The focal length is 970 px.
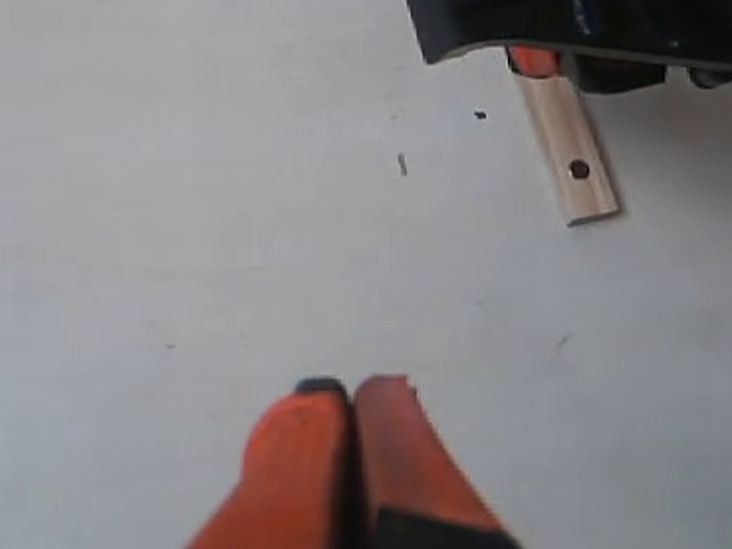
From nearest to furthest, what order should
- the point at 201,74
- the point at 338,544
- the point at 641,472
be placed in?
1. the point at 338,544
2. the point at 641,472
3. the point at 201,74

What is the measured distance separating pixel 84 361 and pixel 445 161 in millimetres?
142

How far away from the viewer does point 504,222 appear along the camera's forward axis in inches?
13.62

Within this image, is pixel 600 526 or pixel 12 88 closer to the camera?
pixel 600 526

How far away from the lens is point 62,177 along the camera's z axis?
33.5 cm

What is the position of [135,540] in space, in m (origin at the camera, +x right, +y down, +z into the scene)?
(-0.069, 0.080, 0.303)

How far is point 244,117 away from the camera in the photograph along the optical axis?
349 millimetres

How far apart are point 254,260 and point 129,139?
0.063 meters

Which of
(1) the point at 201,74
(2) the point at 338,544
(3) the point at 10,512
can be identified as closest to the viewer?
(2) the point at 338,544

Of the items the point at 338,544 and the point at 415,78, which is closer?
the point at 338,544

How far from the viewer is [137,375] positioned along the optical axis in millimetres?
317

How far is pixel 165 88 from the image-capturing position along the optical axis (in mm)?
349

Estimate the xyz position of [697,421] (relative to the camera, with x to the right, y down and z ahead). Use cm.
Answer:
(10.9, 4.8, 33.1)

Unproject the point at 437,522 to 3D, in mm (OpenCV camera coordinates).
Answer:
(6, 21, 86)

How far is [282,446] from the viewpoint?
0.323 ft

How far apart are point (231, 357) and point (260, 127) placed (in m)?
0.084

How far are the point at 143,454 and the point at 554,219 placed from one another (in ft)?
0.527

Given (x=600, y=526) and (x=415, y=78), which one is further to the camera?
(x=415, y=78)

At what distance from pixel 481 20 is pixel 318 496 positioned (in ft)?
0.545

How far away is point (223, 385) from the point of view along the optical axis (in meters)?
0.319

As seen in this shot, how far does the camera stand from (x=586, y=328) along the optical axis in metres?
0.337

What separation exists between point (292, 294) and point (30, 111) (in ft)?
0.375

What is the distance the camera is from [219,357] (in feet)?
1.055
